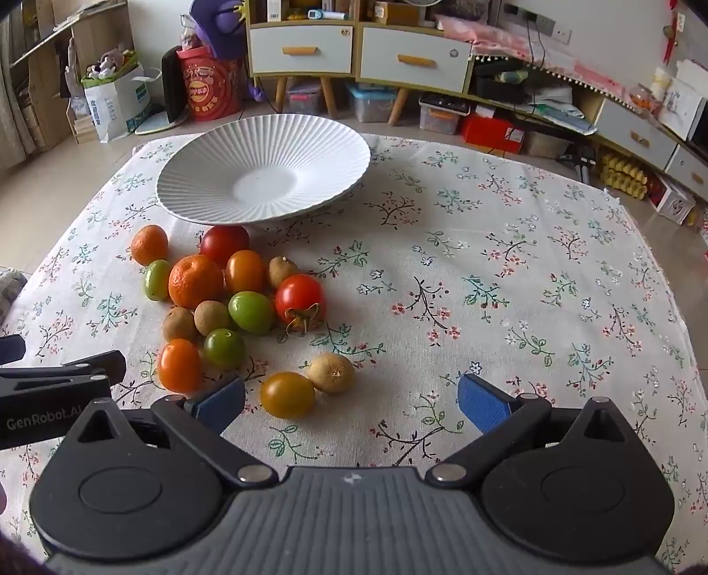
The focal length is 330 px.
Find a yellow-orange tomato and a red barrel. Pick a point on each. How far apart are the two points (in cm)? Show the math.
Yellow-orange tomato: at (286, 394), depth ≈ 17.3 cm
Red barrel: at (210, 78), depth ≈ 97.6 cm
Gap across the image ≈ 104.1 cm
Depth gap = 97.6 − 17.3 = 80.3 cm
Straight-line distance = √(gap across the image² + depth gap²) = √(104.1² + 80.3²) = 131.5 cm
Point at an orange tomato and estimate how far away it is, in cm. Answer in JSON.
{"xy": [178, 362], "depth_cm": 17.9}
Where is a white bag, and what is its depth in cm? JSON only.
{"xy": [119, 104], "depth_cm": 96.9}
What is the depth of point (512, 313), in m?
0.236
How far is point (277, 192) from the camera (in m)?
0.300
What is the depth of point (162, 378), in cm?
17.7
